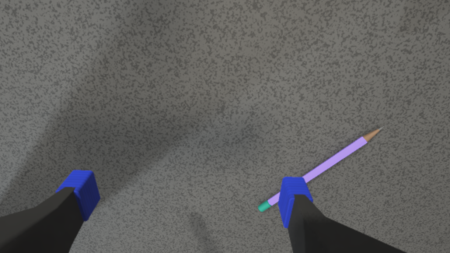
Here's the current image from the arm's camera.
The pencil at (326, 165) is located 14.5 centimeters from the end effector's fingertips.
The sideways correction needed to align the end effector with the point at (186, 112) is 1.1 centimeters left.
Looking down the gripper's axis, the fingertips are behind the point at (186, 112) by 9.0 centimeters.
